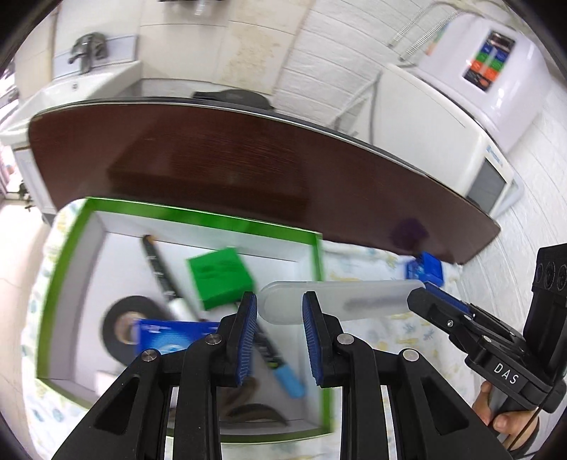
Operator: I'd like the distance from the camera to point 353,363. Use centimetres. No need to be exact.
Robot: Approx. 6 centimetres.
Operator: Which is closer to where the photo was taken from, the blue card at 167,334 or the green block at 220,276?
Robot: The blue card.
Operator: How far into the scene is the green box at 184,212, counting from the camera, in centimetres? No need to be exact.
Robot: Approx. 22 centimetres.
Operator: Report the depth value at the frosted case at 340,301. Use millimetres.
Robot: Approx. 151 millimetres.
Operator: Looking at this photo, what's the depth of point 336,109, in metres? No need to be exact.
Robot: Approx. 0.64 metres.
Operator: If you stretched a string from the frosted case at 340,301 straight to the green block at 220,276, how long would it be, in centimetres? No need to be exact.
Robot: Approx. 13 centimetres.
